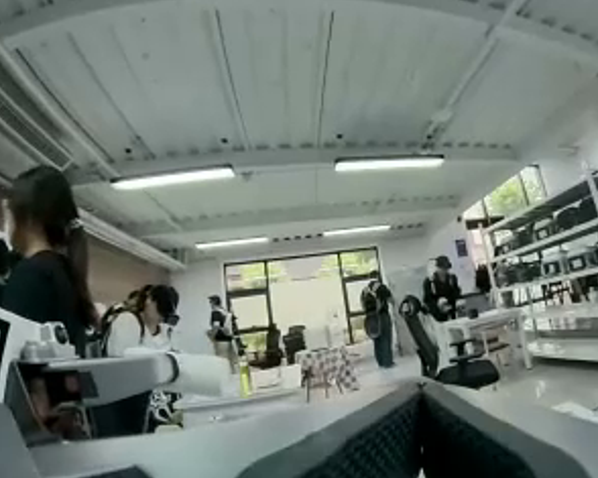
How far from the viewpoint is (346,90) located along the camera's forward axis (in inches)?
100.54

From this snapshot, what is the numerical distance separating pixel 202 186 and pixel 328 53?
2591 mm

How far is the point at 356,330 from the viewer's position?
4.87 meters

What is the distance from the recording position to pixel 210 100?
2.66 metres

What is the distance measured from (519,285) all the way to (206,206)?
14.909 ft

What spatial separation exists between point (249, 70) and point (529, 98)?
2758mm

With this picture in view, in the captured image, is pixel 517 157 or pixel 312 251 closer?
pixel 517 157

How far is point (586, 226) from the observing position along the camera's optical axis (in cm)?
191.8

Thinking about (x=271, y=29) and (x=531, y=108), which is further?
(x=531, y=108)

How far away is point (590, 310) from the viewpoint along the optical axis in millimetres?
1914

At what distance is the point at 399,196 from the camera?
4.96m

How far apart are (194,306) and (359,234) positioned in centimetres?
305.6

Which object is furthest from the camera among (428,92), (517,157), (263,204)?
(263,204)

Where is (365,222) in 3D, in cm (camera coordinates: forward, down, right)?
(495.0, -26.6, 104.8)

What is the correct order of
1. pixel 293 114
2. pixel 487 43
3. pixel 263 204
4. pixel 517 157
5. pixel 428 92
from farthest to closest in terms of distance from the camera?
pixel 263 204 > pixel 517 157 > pixel 293 114 > pixel 428 92 > pixel 487 43

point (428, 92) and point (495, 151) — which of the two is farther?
point (495, 151)

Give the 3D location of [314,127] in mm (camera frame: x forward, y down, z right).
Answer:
(3107, -1133, 113)

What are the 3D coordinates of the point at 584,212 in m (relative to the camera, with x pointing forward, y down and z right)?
(1.969, -0.250, 2.539)

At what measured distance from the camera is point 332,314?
4.96 metres

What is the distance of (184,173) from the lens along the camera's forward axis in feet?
10.06

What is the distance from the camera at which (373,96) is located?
261.4 centimetres

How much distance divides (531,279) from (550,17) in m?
2.80

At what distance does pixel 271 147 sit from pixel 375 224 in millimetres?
2285
